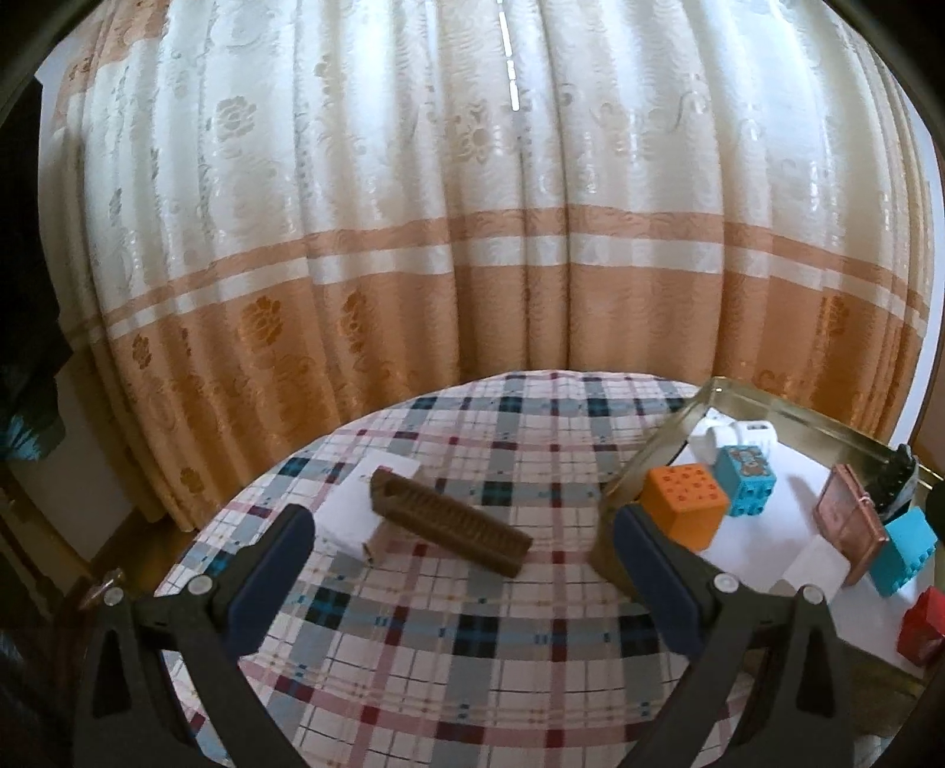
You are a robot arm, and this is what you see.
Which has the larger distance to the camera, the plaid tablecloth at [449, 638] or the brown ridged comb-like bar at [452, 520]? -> The brown ridged comb-like bar.
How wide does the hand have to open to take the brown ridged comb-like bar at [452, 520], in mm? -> 28 mm.
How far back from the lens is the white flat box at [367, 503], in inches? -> 8.2 in.
